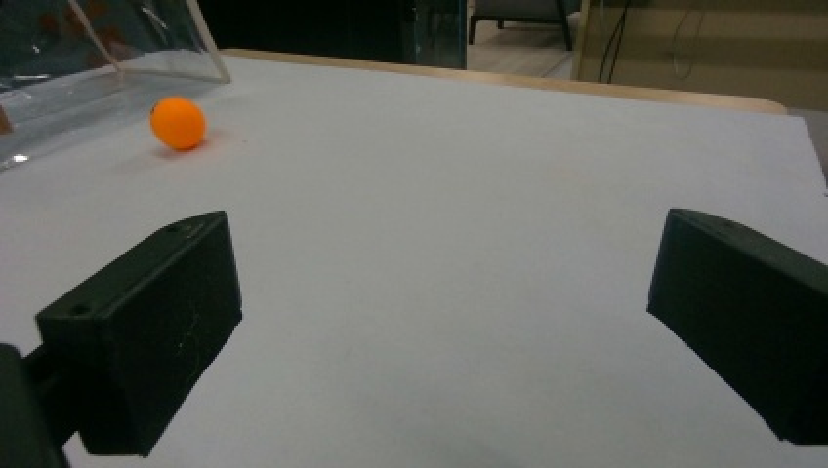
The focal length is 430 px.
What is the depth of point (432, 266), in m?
0.21
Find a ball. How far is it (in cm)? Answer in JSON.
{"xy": [178, 123], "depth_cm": 33.0}
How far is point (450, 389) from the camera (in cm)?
15.5
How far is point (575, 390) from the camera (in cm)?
15.0
